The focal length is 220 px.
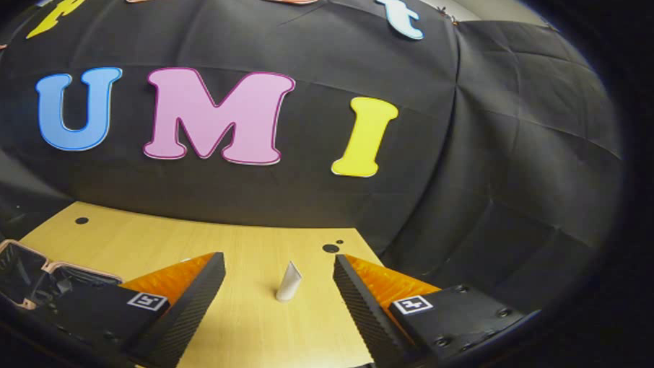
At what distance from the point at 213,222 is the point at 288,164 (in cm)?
34.7

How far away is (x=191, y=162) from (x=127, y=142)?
21.6 cm

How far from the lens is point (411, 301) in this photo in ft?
0.256

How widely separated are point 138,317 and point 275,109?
55.6 cm

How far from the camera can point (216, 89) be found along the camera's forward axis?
43.3 centimetres

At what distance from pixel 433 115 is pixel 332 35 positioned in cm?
48.2

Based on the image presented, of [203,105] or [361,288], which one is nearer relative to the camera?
[361,288]

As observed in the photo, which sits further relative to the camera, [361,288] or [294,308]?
[294,308]

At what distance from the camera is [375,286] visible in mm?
104

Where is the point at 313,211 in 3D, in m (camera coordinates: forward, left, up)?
(0.750, 0.044, -0.105)

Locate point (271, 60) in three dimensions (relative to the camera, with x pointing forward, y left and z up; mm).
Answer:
(446, 118, 348)

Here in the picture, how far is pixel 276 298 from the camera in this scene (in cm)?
46.9

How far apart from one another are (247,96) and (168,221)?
1.810 ft

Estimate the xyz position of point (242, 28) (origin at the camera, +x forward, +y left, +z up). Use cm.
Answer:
(36.6, 17.4, 44.1)

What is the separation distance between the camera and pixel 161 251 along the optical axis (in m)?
0.466

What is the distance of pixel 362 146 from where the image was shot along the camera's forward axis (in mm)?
669

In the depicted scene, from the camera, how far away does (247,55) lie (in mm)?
415

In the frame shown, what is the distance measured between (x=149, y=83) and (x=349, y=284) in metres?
0.611

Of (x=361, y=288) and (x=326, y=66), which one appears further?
(x=326, y=66)

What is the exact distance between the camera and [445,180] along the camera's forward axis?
0.836 metres

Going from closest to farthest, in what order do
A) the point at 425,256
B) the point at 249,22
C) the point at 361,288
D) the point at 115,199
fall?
the point at 361,288 < the point at 249,22 < the point at 115,199 < the point at 425,256

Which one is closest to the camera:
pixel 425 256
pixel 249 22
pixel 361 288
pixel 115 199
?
pixel 361 288

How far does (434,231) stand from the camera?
88.7 centimetres
